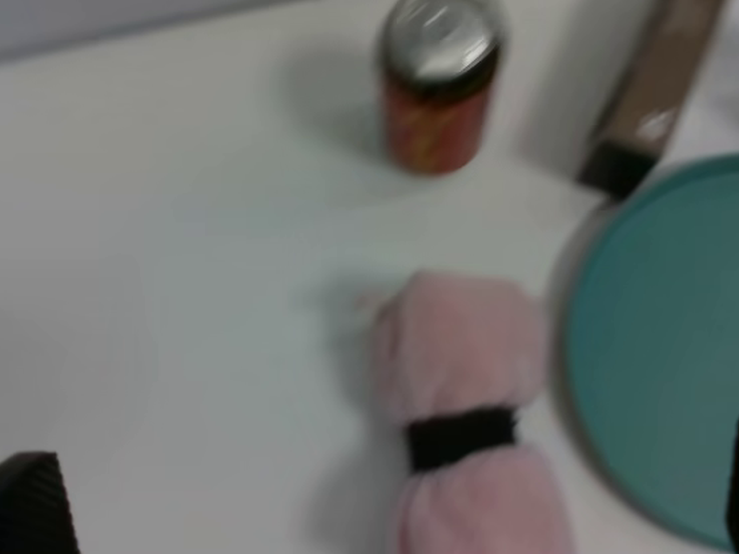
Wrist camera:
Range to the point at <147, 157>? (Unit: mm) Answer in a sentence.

I'd estimate 496 mm.

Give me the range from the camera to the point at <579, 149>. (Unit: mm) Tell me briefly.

About 489 mm from the camera.

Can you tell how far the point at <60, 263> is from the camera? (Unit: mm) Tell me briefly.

Looks like 479 mm.

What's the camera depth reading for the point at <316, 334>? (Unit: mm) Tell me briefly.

Close to 460 mm.

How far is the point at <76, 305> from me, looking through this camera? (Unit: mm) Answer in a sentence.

That's 471 mm.

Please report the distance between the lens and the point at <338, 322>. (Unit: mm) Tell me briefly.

Depth: 461 mm.

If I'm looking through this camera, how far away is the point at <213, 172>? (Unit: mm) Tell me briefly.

Close to 491 mm.

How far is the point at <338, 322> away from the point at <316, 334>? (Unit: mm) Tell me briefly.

About 15 mm.

